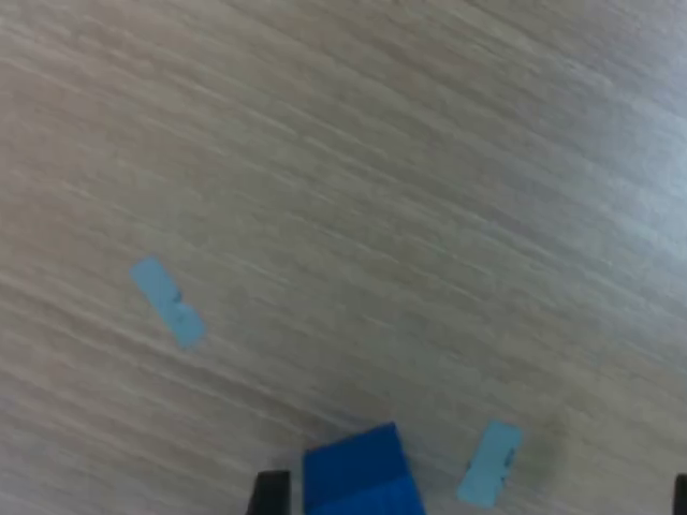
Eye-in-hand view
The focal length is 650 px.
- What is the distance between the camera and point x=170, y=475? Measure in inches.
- 6.6 inches
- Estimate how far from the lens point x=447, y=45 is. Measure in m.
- 0.152 meters
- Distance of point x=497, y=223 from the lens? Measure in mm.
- 161 millimeters
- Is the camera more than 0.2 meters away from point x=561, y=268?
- No
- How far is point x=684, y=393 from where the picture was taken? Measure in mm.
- 173 millimeters
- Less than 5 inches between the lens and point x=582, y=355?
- No
